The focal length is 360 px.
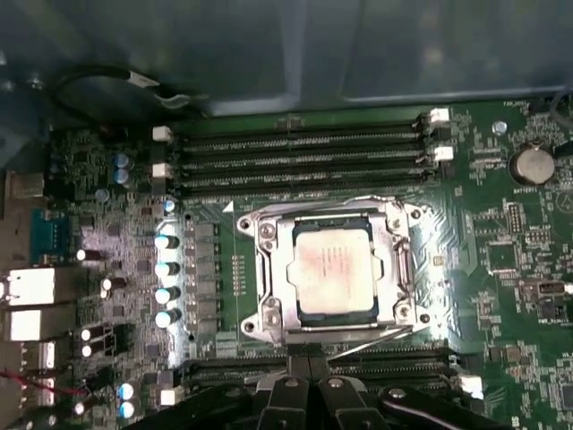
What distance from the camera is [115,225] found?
0.200 meters

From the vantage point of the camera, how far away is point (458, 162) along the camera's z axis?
19.8cm

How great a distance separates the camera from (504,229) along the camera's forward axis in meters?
0.194

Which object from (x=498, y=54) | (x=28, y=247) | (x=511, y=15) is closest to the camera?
(x=511, y=15)

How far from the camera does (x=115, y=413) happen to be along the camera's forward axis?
7.44 inches

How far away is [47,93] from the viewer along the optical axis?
0.504ft

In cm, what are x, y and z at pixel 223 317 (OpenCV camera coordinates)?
(-3.3, 5.4, 19.3)

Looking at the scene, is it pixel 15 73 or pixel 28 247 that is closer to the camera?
pixel 15 73

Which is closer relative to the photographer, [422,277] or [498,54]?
[498,54]

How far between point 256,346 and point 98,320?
0.089m

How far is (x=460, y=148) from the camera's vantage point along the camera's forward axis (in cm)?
19.9

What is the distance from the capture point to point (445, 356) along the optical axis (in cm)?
18.3

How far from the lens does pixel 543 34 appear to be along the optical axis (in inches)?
5.62

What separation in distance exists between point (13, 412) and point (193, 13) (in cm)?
19.9

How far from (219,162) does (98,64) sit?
7.5cm

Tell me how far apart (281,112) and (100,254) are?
13.1 cm

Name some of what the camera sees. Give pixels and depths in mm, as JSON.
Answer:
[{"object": "green motherboard", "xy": [501, 269], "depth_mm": 191}, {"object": "cpu", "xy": [334, 267], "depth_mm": 186}]

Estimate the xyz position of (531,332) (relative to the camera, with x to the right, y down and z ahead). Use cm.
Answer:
(13.2, 6.1, 18.7)
